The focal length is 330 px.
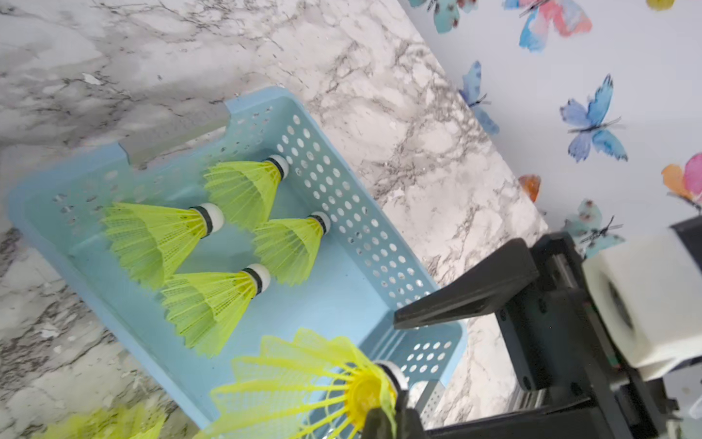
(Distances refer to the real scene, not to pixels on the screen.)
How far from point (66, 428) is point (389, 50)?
1.889ft

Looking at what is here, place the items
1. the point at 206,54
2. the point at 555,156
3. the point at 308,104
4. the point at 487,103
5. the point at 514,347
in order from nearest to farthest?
the point at 514,347 → the point at 206,54 → the point at 308,104 → the point at 555,156 → the point at 487,103

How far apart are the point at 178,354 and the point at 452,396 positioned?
0.304 metres

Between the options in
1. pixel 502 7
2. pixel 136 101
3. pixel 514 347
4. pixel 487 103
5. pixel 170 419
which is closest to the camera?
pixel 514 347

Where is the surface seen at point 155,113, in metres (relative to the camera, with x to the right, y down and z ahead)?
(-0.184, -0.094, 0.340)

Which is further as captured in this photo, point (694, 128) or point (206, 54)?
point (694, 128)

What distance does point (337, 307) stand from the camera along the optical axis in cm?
35.4

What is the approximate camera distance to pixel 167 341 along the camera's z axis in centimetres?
27.4

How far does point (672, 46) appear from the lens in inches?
17.55

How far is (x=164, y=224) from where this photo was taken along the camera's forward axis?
257 millimetres

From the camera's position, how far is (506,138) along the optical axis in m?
0.665

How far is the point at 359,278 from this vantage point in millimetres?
378

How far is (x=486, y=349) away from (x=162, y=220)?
1.350 ft

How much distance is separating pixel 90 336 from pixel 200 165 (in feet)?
0.477

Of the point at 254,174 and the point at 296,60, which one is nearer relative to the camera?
the point at 254,174

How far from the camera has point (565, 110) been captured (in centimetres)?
57.2

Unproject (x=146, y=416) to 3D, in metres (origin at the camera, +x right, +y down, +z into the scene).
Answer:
(-0.149, 0.137, 0.252)

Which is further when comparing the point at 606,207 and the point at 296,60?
the point at 606,207

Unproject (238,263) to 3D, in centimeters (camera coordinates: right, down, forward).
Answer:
(-10.4, 4.0, 32.1)

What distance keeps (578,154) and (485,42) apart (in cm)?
26.7

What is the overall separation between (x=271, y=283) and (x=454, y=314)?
211mm

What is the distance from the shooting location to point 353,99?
1.572 ft

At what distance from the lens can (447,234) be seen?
0.478 m
